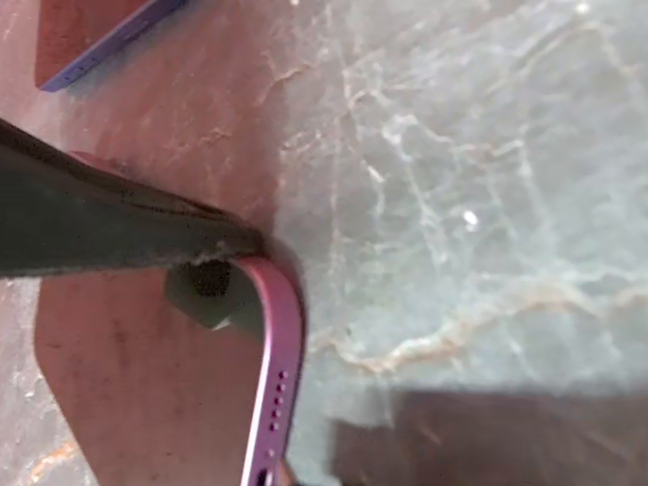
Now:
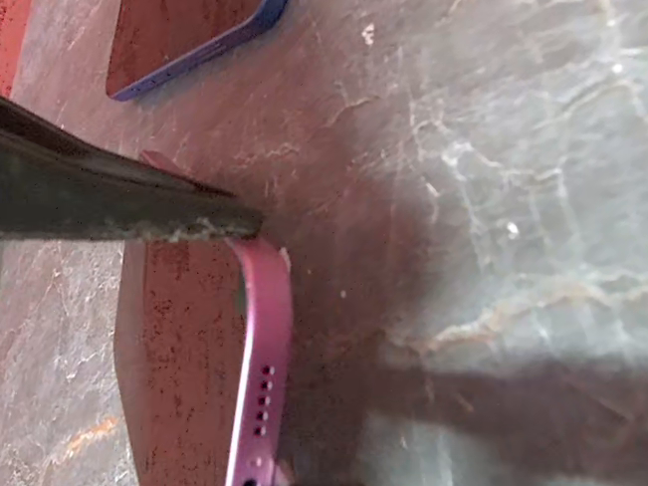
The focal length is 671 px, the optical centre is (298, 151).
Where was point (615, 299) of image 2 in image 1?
[601, 304]
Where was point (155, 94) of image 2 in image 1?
[85, 81]
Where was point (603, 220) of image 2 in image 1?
[579, 203]
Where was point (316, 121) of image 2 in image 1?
[245, 99]
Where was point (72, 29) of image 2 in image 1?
[5, 16]
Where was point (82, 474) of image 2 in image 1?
out of view
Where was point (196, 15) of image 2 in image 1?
out of view
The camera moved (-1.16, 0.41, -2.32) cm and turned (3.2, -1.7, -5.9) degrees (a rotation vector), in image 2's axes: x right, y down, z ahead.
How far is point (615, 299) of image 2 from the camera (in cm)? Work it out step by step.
Match in image 1: (601, 304)
Lens distortion: small, but non-square pixels can throw off triangulation
Depth by eye ~ 9.8 cm
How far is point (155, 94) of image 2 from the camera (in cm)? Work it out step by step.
Match in image 1: (85, 81)
Lens distortion: small
Without the rotation = (85, 81) rotated by (-3.2, 1.7, 5.9) degrees = (114, 99)
Parallax in x = 114 - 155 = -41 px
Pixels from centre = 114 - 298 = -184 px
Depth = (focal length * move right - pixels from centre * move ahead) / parallax = (671 * (-1.16) - (-184) * (-2.32)) / (-41) = (-778.36 - 426.88) / (-41) = -1205.24 / (-41) = 29.4 cm
